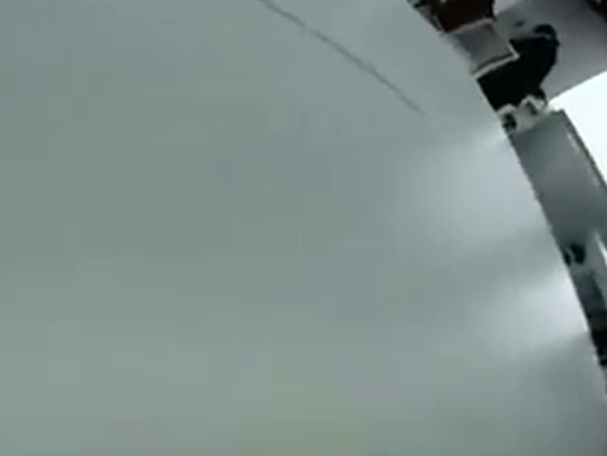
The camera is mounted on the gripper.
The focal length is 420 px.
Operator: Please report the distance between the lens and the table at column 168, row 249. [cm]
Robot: 15.8 centimetres
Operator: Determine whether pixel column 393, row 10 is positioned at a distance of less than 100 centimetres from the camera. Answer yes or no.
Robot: yes
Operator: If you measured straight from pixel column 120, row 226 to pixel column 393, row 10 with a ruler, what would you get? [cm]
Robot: 72.8 centimetres
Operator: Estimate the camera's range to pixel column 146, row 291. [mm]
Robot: 142 millimetres
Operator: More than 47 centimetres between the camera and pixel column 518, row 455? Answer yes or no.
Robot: no
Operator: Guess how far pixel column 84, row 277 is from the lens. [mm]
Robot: 129 millimetres
